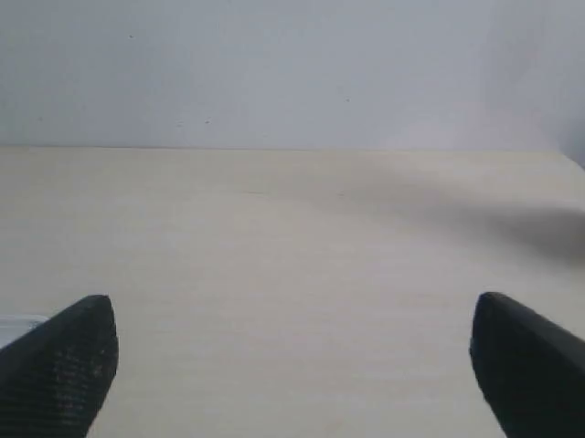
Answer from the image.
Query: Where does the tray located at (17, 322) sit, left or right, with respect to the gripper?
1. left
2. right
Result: 1
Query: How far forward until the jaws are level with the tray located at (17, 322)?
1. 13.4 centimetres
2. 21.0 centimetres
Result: 2
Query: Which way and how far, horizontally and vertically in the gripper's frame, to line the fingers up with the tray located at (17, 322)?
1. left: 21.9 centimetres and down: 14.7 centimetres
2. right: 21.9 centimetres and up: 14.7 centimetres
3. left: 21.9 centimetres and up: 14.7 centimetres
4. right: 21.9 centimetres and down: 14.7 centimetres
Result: 1
